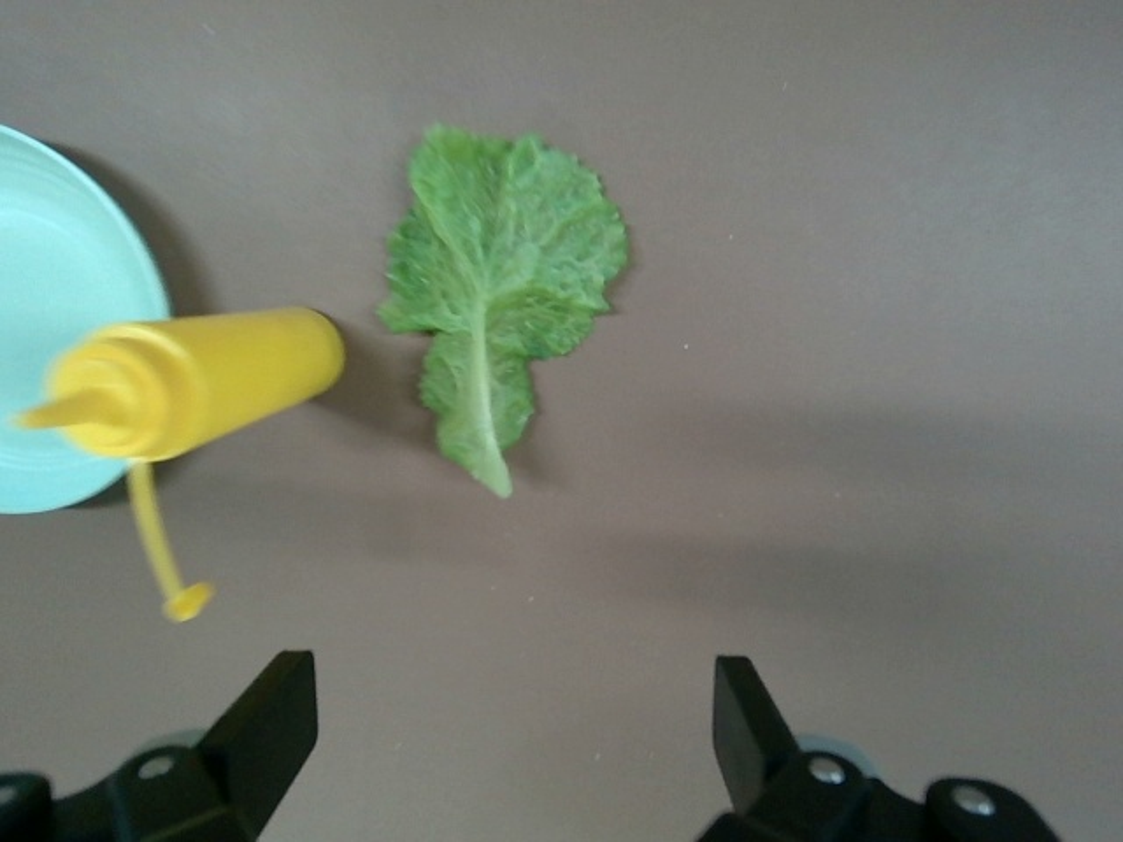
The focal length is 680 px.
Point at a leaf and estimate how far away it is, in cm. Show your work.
Location: (509, 246)
Edge pixels: (421, 399), (554, 150)
Size in the image = sqrt((554 - 421)**2 + (399 - 150)**2) = 282 px
Real size ~ 13.7 cm
Depth = focal length * real size / size in the image = 680 * 13.7 / 282 = 33.0 cm
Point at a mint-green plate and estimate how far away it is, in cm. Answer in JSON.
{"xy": [79, 272], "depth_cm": 34.6}
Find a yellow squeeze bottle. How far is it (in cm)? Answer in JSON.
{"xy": [150, 390], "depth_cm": 21.2}
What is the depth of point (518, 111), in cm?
32.7
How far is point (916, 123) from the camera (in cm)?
32.0
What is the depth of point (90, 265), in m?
0.345
